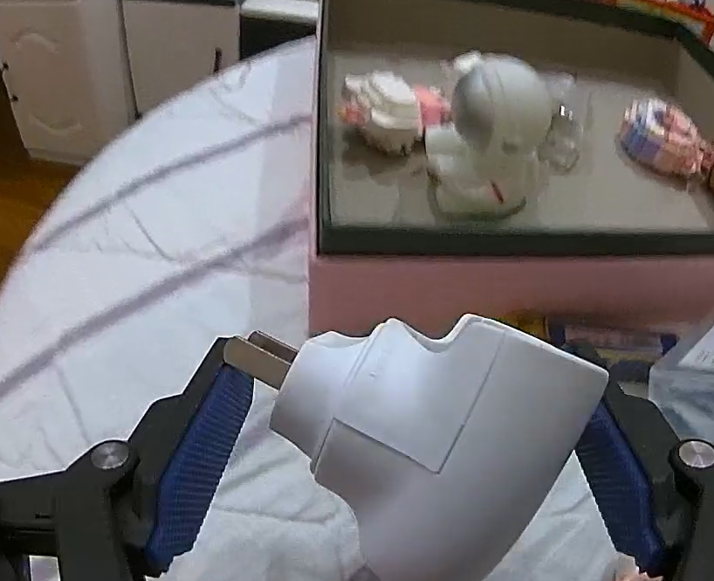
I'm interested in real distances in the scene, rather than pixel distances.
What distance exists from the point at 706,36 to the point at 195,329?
1370mm

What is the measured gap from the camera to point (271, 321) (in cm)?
20.3

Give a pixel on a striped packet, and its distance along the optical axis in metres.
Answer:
(661, 134), 0.269 metres

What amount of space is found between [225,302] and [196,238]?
3.7cm

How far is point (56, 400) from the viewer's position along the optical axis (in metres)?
0.170

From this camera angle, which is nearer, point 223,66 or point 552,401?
point 552,401

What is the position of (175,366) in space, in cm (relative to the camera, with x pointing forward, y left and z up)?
(18.7, 6.6, -2.9)

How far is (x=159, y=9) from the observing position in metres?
1.015

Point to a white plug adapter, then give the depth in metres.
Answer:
[438, 462], 0.078 metres

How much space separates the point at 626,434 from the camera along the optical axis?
0.265 feet

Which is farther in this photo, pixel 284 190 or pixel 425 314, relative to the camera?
pixel 284 190

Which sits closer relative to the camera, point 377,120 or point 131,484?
point 131,484

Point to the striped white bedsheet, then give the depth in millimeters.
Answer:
[133, 261], 212 millimeters

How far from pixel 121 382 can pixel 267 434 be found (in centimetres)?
5.6

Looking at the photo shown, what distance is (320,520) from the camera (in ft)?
0.526

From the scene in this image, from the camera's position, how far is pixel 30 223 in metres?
1.121

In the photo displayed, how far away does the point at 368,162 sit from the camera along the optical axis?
261mm

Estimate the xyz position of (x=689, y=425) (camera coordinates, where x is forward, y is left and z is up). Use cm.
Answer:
(15.2, -10.9, -5.0)

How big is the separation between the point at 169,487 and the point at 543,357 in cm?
6.1

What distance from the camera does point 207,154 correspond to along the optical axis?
0.256 metres
